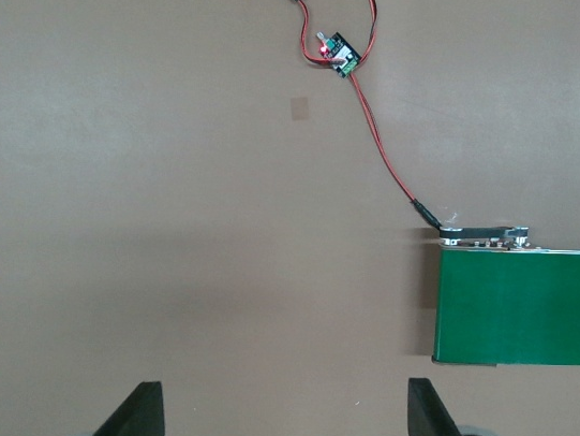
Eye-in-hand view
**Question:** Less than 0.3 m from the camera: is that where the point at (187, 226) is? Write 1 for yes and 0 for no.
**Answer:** 0

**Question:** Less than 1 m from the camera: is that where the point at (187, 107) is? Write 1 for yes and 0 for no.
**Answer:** 1

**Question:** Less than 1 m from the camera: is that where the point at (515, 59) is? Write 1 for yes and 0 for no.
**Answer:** 1

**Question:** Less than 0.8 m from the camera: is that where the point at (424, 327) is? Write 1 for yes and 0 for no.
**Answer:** 1

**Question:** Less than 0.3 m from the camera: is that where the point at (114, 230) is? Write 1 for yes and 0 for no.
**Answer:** 0

